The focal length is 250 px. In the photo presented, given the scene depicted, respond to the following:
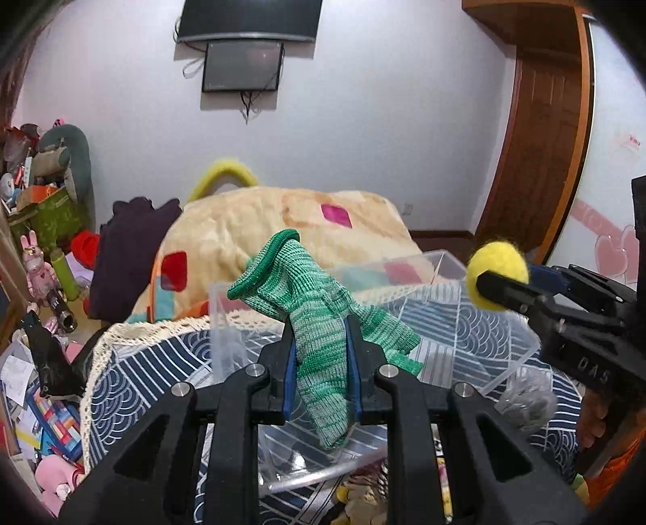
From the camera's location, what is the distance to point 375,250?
60.8 cm

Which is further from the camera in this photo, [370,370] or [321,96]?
[321,96]

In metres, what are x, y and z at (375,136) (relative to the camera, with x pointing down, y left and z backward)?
(-0.773, -0.325, -1.386)

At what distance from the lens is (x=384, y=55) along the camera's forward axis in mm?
1065

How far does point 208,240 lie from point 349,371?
20.14 inches

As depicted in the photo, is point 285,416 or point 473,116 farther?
point 473,116

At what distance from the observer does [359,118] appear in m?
1.287

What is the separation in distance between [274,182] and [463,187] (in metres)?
1.555

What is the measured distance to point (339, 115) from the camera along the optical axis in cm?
125.0

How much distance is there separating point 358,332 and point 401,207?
1.802 meters

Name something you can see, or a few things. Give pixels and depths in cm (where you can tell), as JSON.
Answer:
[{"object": "beige blanket", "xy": [283, 226]}, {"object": "green knitted glove", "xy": [323, 319], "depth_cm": 11.0}, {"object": "wooden door", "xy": [537, 141]}, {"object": "blue patterned bedspread", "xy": [162, 364], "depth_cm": 19.3}, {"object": "clear plastic box", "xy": [404, 275]}]

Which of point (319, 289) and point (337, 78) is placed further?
point (337, 78)

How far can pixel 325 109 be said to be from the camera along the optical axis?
1.208m

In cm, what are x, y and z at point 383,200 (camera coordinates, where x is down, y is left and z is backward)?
(-20.9, -21.0, -83.2)

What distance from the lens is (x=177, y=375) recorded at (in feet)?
0.611

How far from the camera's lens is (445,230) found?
2049 millimetres

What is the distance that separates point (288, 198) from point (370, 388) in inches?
26.17

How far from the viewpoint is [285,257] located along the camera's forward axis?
12.8cm
